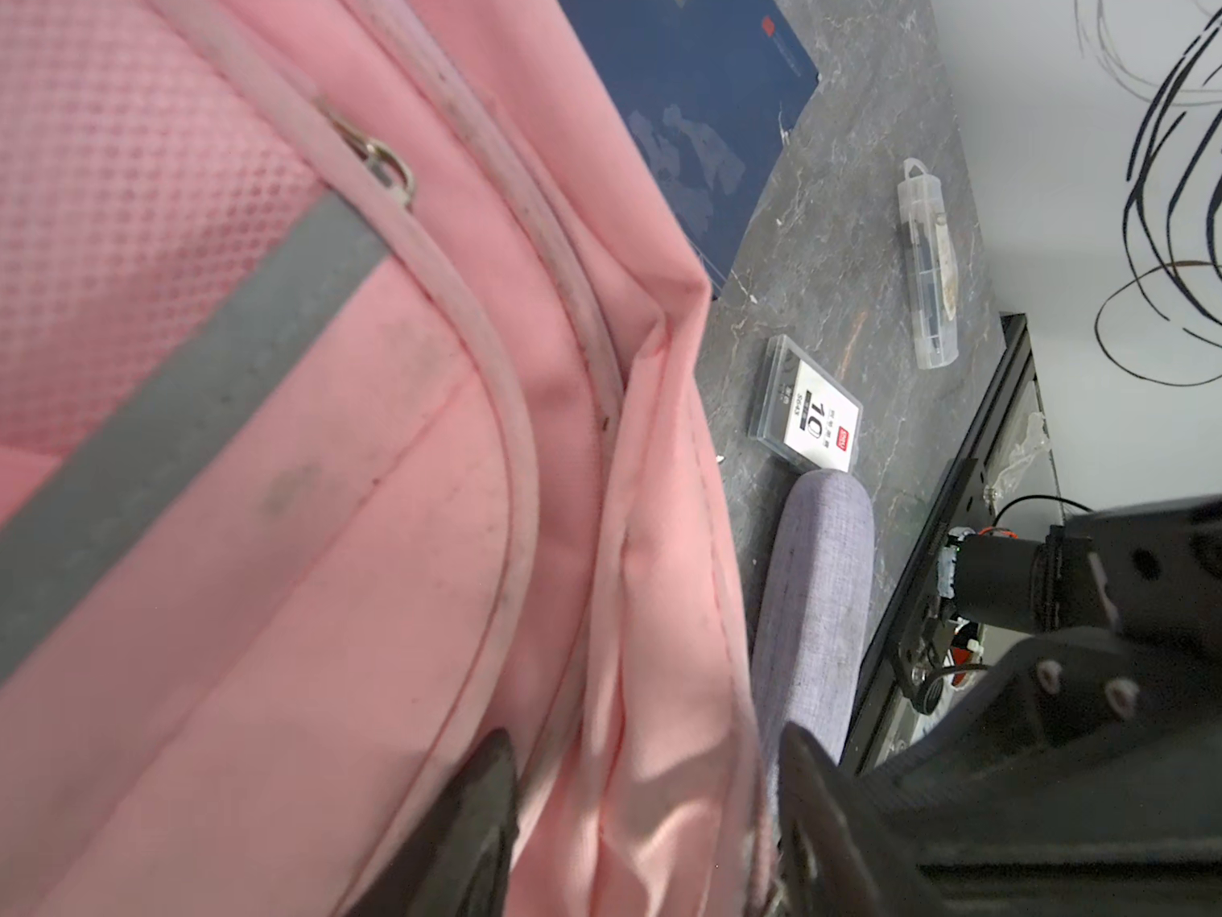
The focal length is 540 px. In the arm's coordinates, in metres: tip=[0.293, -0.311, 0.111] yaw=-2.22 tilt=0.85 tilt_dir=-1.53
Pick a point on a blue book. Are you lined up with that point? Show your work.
Blue book: pixel (702, 63)
Going straight down, the gripper lands at: (639, 750)
Gap right in the picture ≈ 0.107 m
Gap up in the picture ≈ 0.212 m
Picture right, in the arm's axes = (cos(yaw), sin(yaw)) = (cos(-2.22), sin(-2.22)) = (-0.605, -0.797)
Picture up, in the arm's axes = (-sin(yaw), cos(yaw)) = (0.797, -0.605)
Move = gap right · picture right + gap up · picture up = 0.107 · (-0.605, -0.797) + 0.212 · (0.797, -0.605) = (0.104, -0.214) m
Goal = tip + move = (0.293, -0.311) + (0.104, -0.214) = (0.397, -0.525) m
Distance to move = √(0.104² + (-0.214)²) = 0.238 m
Lined up (within 0.02 m)? 0.238 ≥ 0.02, so no
